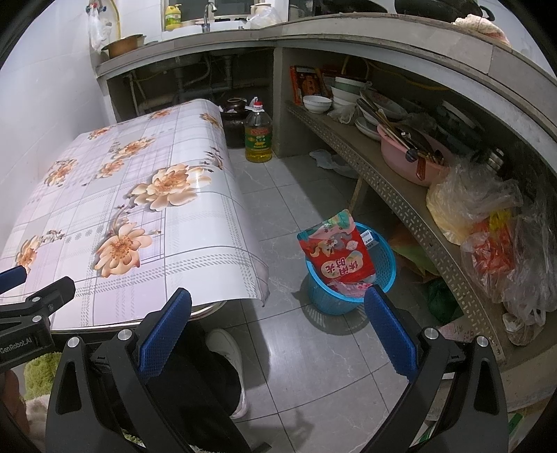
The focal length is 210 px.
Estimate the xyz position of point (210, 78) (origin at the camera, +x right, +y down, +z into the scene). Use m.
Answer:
(-0.446, -1.034, 1.148)

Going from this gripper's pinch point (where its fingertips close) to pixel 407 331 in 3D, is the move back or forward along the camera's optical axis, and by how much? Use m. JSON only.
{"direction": "back", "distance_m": 0.063}

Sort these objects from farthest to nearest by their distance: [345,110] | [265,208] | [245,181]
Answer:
[245,181] → [265,208] → [345,110]

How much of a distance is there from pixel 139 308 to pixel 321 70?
1.190 metres

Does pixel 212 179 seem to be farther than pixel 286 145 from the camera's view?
No

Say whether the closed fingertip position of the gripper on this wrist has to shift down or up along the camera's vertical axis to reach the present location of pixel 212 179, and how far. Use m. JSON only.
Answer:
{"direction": "up", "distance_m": 0.113}

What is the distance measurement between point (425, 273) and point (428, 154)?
410 mm

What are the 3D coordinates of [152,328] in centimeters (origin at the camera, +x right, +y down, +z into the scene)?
(-4.9, 3.9, 6.9)

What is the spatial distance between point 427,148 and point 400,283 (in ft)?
1.616

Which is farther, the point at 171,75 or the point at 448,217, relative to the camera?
the point at 171,75

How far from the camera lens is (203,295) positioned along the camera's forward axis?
0.180 m

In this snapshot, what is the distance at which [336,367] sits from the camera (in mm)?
522

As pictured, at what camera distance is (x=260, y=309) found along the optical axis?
2.130 feet

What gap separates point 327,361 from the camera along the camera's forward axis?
53.9 cm

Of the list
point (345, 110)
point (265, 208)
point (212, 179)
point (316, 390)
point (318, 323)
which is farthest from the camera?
point (265, 208)

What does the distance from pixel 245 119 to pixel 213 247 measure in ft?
3.758

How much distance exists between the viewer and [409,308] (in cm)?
62.7

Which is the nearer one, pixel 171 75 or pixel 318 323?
pixel 318 323

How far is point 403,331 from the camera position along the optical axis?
67mm

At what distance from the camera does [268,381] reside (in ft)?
1.648

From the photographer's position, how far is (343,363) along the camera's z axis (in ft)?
1.741

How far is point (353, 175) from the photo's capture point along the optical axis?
108.0cm

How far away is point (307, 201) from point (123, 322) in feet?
2.958

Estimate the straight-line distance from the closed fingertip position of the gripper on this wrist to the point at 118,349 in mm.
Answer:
96

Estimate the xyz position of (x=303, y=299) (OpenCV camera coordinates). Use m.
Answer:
(0.089, 0.224, 0.672)

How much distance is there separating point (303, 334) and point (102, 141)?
2.878ft

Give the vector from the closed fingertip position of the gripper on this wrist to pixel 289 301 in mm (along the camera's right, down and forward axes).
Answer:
(44, 192, 539)
